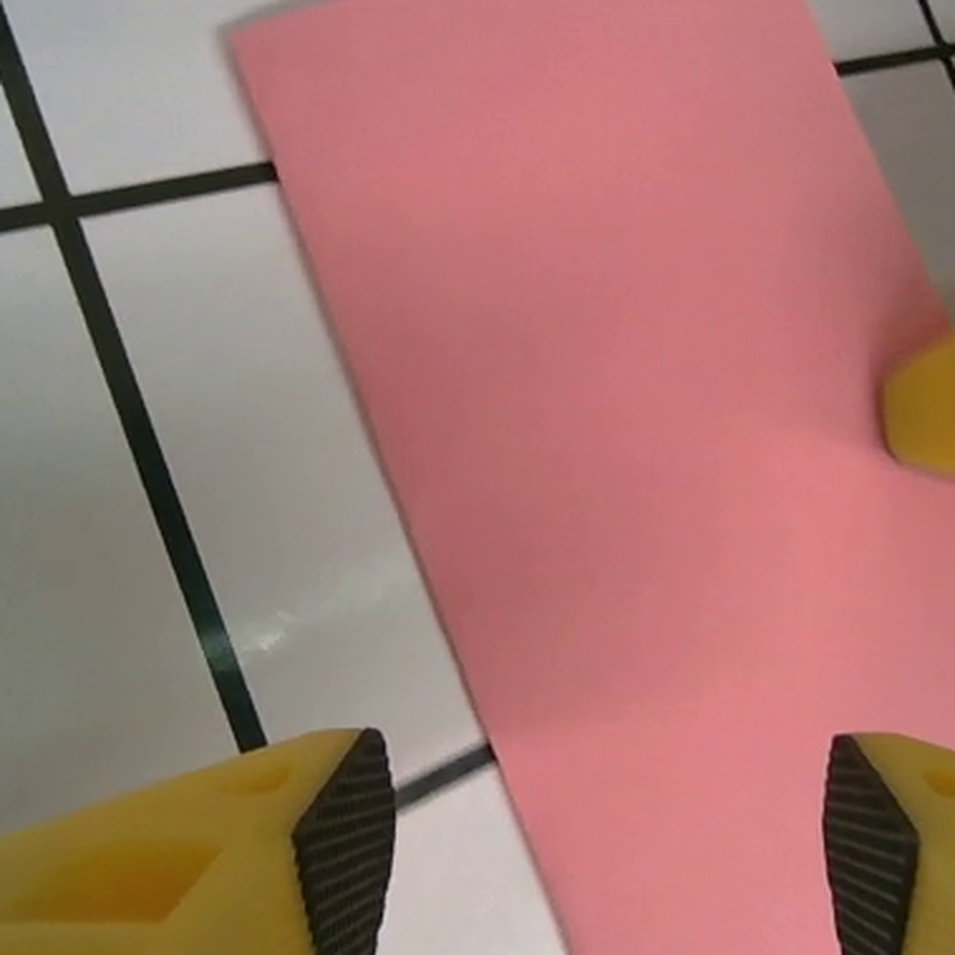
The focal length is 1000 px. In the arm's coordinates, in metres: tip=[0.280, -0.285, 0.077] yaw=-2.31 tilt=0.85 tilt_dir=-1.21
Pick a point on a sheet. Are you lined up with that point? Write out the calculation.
Sheet: at (651, 437)
Spot straight below the gripper: (402, 744)
Offset right in the picture ≈ 0.040 m
Offset up in the picture ≈ 0.051 m
Picture right, in the arm's axes = (cos(yaw), sin(yaw)) = (cos(-2.31), sin(-2.31)) = (-0.674, -0.739)
Picture up, in the arm's axes = (-sin(yaw), cos(yaw)) = (0.739, -0.674)
Move = offset right × picture right + offset up × picture up = 0.040 × (-0.674, -0.739) + 0.051 × (0.739, -0.674) = (0.011, -0.064) m
Target = tip + move = (0.280, -0.285) + (0.011, -0.064) = (0.291, -0.349) m
Distance to move = √(0.011² + (-0.064)²) = 0.065 m
Lined up (within 0.02 m)? 0.065 ≥ 0.02, so no
